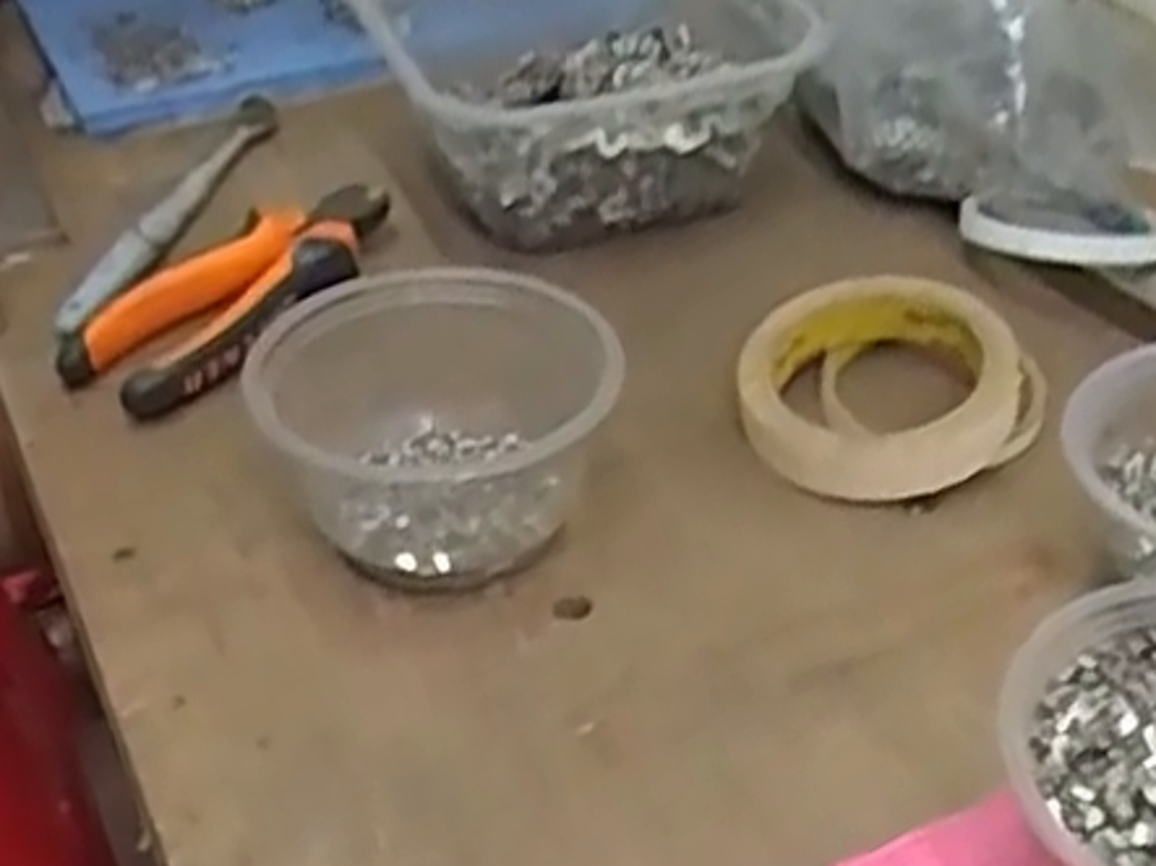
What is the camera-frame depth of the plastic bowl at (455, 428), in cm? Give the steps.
Edges: (239, 383), (623, 383)
Actual span across the line of sight ≈ 12.6 cm
Span in pixels = 623 - 239 = 384 px
Focal length ≈ 1680 px
Distance = focal length * actual span / span in pixels = 1680 * 12.6 / 384 = 55.1 cm
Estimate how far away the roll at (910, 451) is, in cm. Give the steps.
Edges: (737, 389), (1045, 389)
Actual span across the line of sight ≈ 11.2 cm
Span in pixels = 1045 - 737 = 308 px
Distance = focal length * actual span / span in pixels = 1680 * 11.2 / 308 = 61.1 cm
